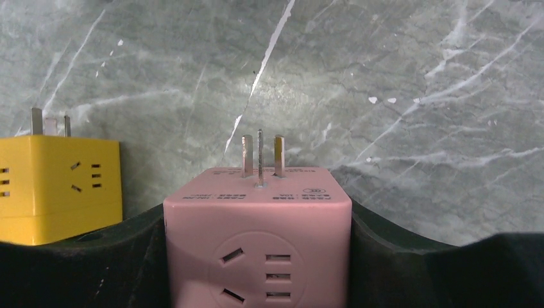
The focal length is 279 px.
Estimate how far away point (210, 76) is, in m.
0.182
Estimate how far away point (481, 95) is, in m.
0.152
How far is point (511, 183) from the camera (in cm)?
15.4
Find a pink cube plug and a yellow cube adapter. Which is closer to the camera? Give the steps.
Pink cube plug: at (256, 244), depth ≈ 8.7 cm
Yellow cube adapter: at (58, 186), depth ≈ 15.4 cm
Compare the depths: 8.7 < 15.4
Answer: pink cube plug
